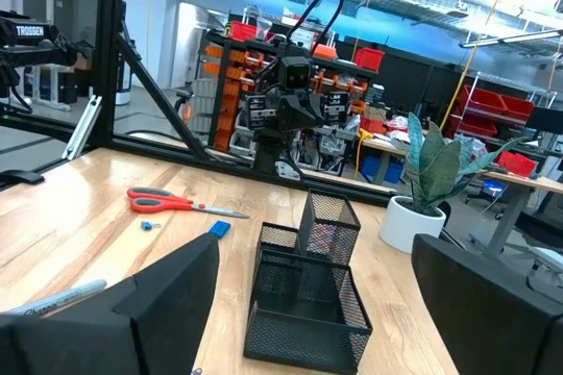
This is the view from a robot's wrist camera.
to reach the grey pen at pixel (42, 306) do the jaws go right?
No
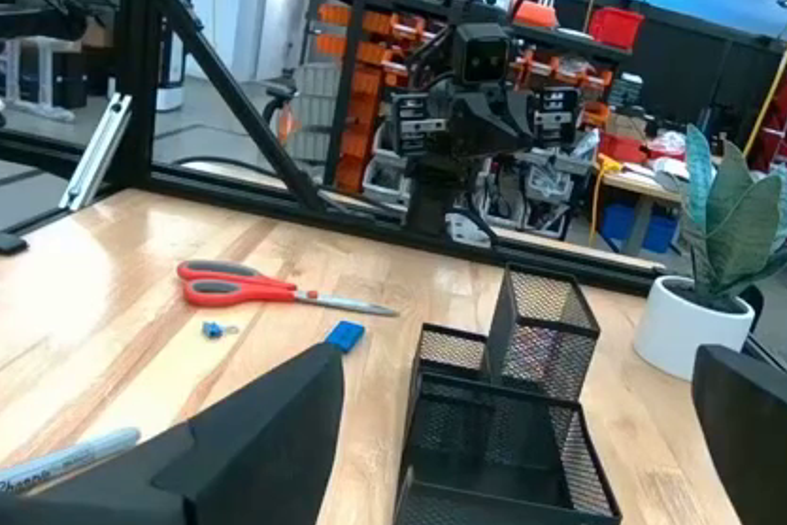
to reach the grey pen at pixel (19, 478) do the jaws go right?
No
